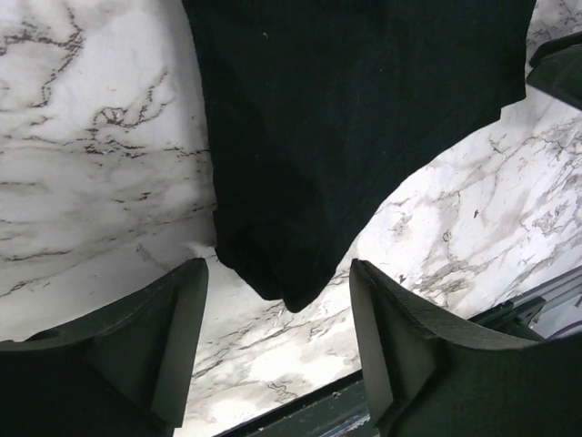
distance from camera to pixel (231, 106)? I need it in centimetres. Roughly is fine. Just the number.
12

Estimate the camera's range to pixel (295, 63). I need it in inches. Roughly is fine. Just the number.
5

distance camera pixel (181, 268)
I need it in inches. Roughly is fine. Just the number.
5

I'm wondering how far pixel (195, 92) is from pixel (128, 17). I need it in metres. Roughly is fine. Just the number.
0.03

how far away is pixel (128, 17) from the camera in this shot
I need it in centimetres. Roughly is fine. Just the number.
10

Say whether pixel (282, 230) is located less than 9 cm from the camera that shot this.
Nope

